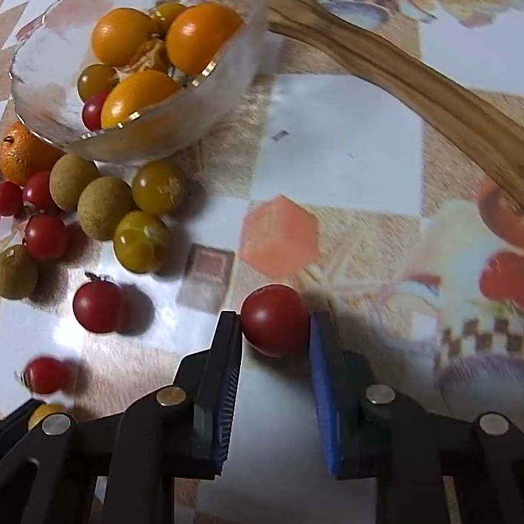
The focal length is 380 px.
* **the red tomato @ column 273, row 312 span across:** 2.1 centimetres
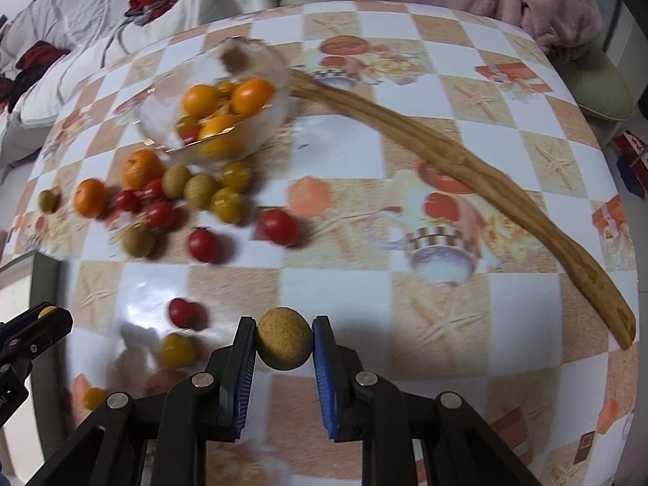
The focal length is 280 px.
* **the red cherry tomato @ column 278, row 224 span across:** 1.9 centimetres
